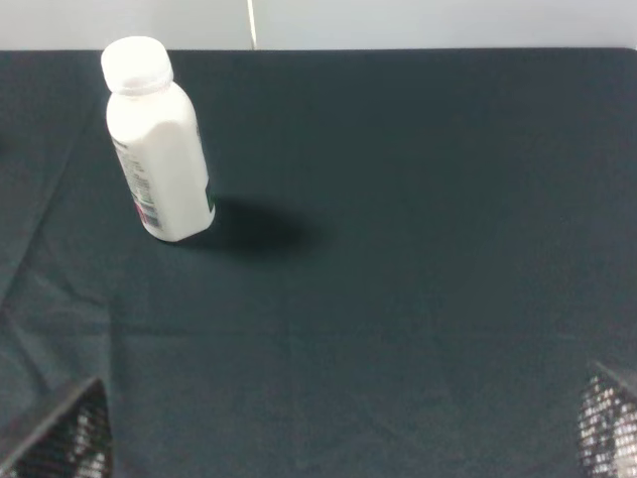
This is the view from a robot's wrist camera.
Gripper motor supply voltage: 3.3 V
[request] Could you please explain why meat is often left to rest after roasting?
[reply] Resting lets the juices settle back through the meat, so less is lost when it is carved.
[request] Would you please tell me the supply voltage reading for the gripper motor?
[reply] The gripper motor supply voltage reads 3.3 V.
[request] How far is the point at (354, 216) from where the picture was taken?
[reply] approximately 504 mm
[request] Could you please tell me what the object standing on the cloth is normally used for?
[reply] Holding liquids, such as a drink.
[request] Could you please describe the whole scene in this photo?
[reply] A white plastic bottle with a white cap stands towards the upper left of a surface covered with dark cloth. Blurry, textured gripper fingertips show at the two lower corners, and a pale surface runs along the top edge. Most of the cloth is empty, with some creases on the left side.
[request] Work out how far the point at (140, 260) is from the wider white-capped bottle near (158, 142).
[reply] approximately 105 mm
